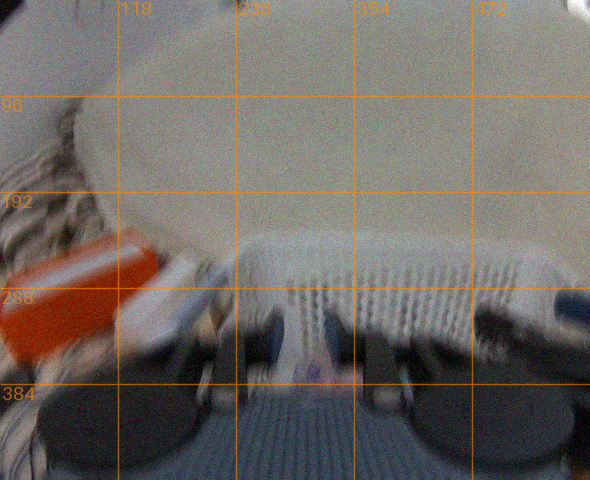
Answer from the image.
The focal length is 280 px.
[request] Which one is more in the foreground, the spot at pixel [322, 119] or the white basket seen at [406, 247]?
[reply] the white basket seen at [406, 247]
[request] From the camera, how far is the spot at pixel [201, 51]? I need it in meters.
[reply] 0.390 meters
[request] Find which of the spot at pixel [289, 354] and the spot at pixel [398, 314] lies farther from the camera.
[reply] the spot at pixel [289, 354]
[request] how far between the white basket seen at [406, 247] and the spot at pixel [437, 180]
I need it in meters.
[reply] 0.113 meters
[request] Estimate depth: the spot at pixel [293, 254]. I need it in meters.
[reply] 0.269 meters
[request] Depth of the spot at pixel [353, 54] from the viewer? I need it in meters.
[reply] 0.286 meters
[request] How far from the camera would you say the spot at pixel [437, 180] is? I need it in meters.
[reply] 0.288 meters
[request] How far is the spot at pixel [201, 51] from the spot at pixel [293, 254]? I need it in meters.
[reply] 0.434 meters
